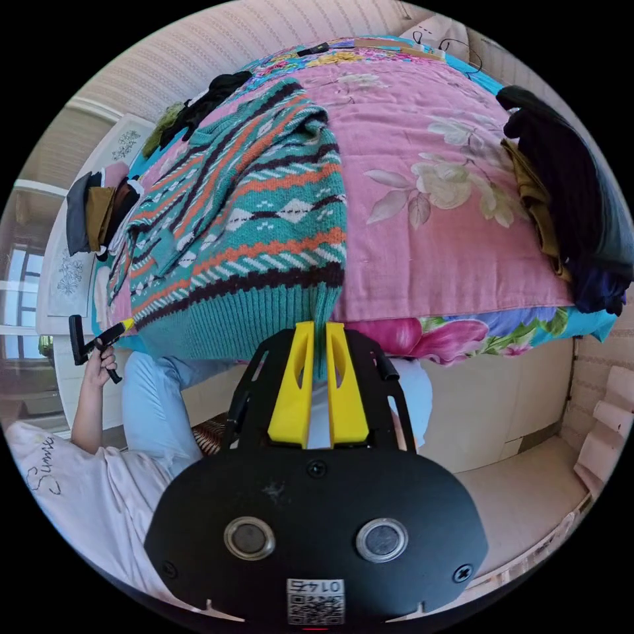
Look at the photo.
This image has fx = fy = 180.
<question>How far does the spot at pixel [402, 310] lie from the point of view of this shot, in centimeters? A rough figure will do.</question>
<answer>The depth is 19 centimeters.</answer>
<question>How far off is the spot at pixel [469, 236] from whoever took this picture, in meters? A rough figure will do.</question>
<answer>0.15 meters, roughly.</answer>
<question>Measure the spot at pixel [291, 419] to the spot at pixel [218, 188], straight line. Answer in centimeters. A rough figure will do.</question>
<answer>The distance is about 32 centimeters.</answer>
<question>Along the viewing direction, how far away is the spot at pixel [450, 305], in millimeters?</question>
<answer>Depth: 173 millimeters.</answer>
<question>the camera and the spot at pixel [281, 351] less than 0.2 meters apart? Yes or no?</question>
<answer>Yes</answer>
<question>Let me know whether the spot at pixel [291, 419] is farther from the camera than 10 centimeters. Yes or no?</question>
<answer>No</answer>
